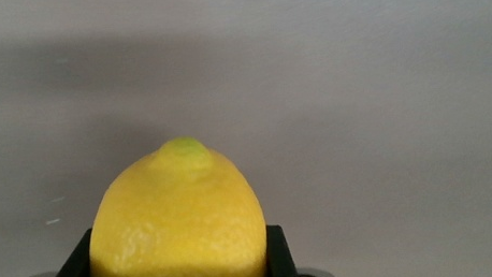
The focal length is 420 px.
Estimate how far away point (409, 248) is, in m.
0.240
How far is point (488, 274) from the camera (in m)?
0.243
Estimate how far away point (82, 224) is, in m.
0.240
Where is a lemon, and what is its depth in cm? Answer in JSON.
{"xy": [178, 245], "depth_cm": 12.1}
